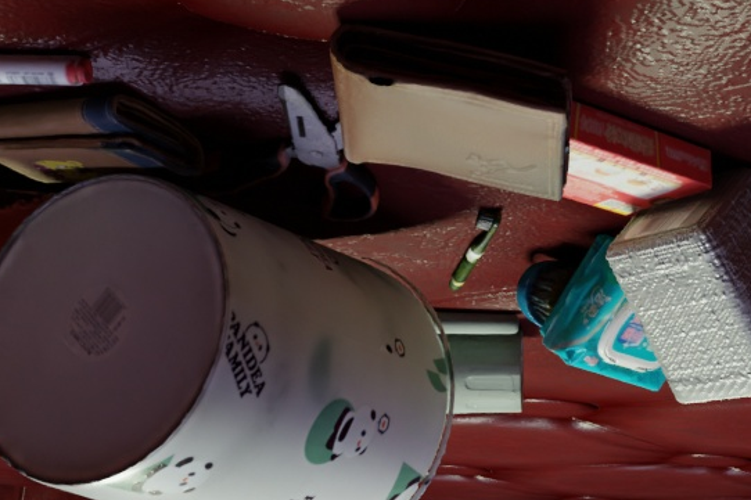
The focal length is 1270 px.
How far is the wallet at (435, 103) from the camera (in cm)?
64.0
